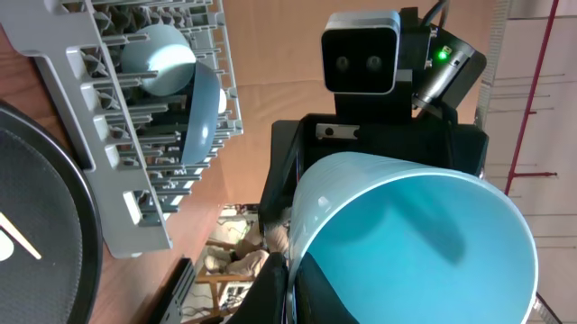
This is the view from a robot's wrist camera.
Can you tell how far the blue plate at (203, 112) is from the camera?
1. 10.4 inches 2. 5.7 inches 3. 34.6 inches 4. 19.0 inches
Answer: 4
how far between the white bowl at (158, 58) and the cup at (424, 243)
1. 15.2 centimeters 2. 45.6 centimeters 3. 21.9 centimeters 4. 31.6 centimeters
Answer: 2
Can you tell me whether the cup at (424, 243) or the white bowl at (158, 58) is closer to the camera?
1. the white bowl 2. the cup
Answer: 2
